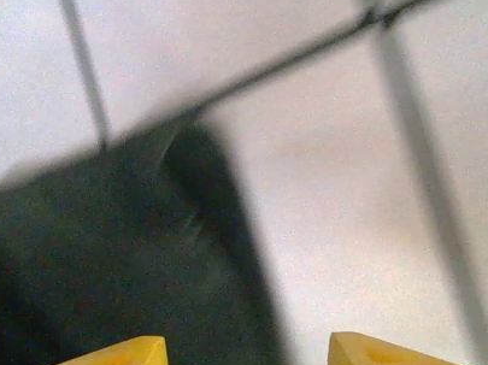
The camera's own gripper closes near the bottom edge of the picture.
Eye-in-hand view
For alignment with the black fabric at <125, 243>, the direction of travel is left.
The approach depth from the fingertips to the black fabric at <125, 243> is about 70 mm.
